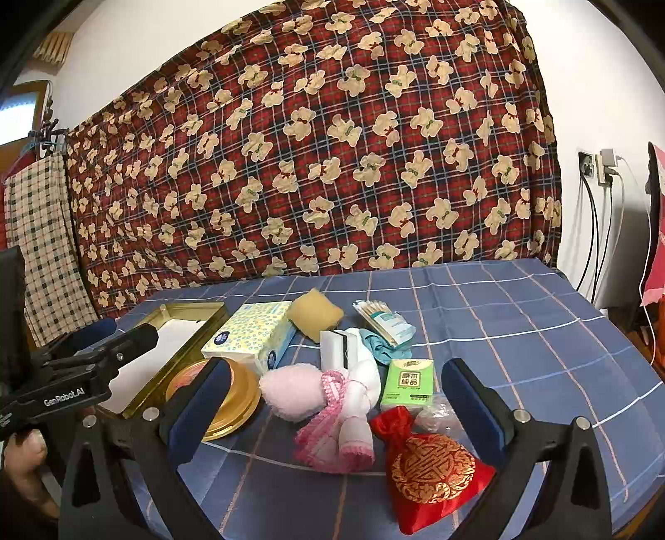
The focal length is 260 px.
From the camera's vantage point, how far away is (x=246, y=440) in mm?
211

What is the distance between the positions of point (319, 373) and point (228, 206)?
1.549 ft

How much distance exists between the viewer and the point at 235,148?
492 mm

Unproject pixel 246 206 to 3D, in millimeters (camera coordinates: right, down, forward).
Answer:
(-208, -186, 554)

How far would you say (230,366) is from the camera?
253mm

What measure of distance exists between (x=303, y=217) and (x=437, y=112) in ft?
1.279

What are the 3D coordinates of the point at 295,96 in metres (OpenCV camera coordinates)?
(-0.085, -0.401, 0.428)

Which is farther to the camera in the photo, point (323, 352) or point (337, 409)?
point (323, 352)

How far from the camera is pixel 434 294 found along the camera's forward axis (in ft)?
1.446

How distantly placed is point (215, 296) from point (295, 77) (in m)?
0.558

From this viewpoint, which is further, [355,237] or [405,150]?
[355,237]

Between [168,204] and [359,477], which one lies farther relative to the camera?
[168,204]

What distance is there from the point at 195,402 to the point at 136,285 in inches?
38.61

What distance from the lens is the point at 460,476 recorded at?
0.123 m

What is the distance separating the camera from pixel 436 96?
40.9 cm

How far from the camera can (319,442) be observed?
17.3 centimetres

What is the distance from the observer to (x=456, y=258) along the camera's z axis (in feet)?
1.828

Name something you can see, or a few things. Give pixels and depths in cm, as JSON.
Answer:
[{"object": "pink puff", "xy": [293, 392], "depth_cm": 23.7}, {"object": "tablecloth", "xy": [540, 332], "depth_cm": 27.8}, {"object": "teal cloth", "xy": [376, 347], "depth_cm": 29.0}, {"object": "pink-and-white rolled towel", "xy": [353, 398], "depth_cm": 19.8}, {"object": "red embroidered pouch", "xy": [432, 469], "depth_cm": 13.6}, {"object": "white sponge block", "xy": [338, 349], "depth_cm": 25.9}]
